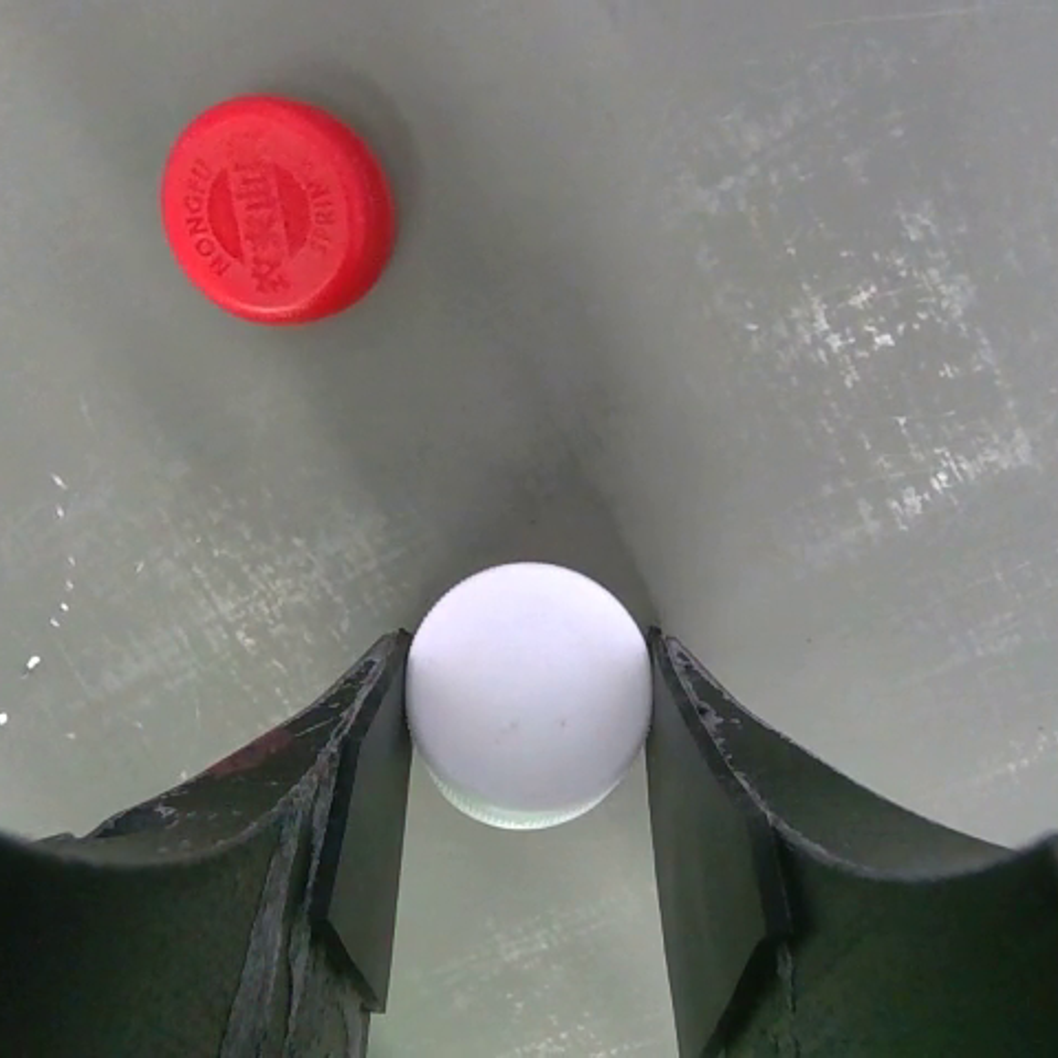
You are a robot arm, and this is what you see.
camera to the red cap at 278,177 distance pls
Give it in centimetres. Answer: 12.0 cm
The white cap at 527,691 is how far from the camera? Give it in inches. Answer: 5.0 in
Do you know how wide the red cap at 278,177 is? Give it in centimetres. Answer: 3.2 cm
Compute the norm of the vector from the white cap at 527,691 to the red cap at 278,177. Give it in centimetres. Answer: 8.1 cm
